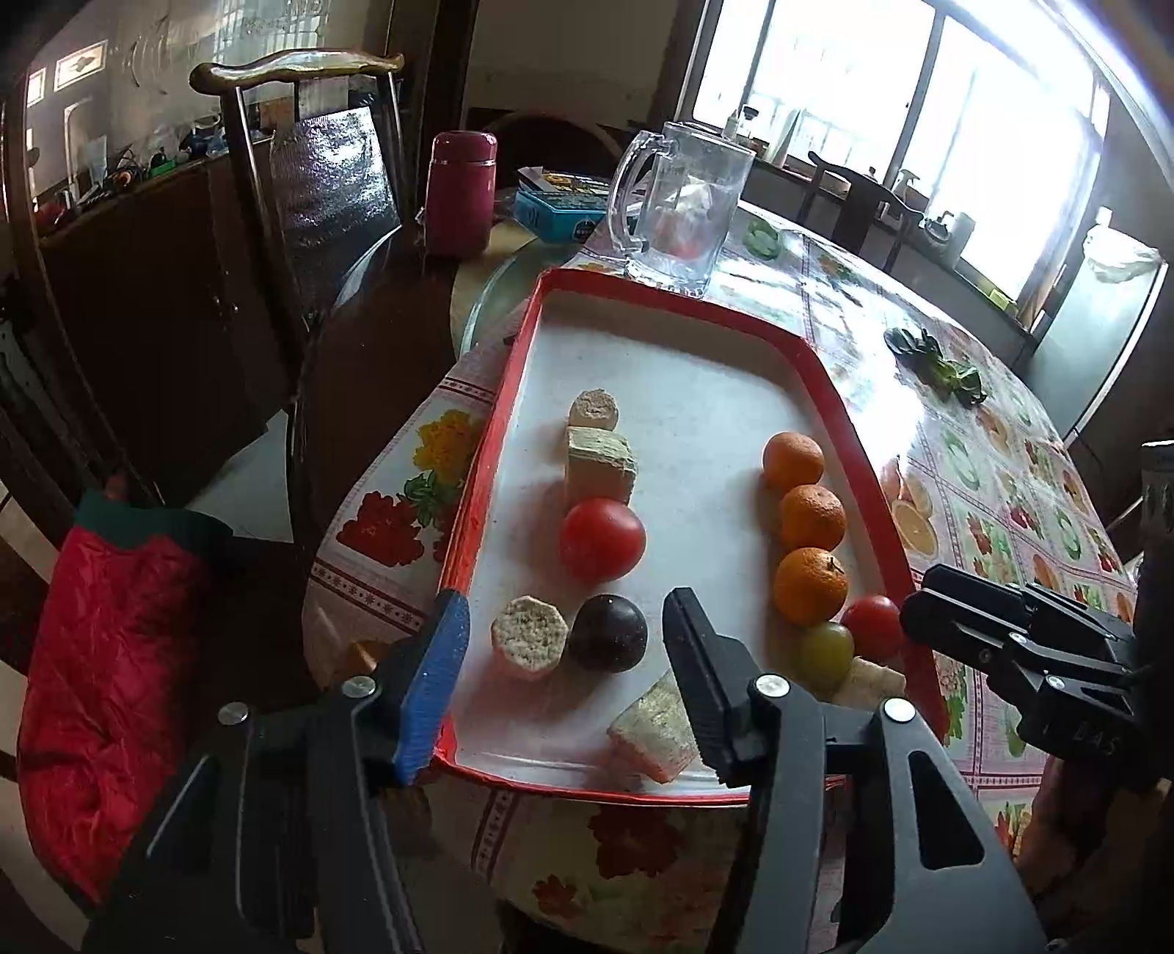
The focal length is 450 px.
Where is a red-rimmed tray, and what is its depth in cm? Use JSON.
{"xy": [703, 379], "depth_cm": 28.4}
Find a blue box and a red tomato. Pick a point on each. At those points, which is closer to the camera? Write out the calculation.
Blue box: pixel (556, 216), depth ≈ 38.4 cm
Red tomato: pixel (601, 538), depth ≈ 16.0 cm
Depths: 16.0 < 38.4
Answer: red tomato
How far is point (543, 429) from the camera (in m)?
0.23
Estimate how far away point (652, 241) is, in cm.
34.2
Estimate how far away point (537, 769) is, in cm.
12.6
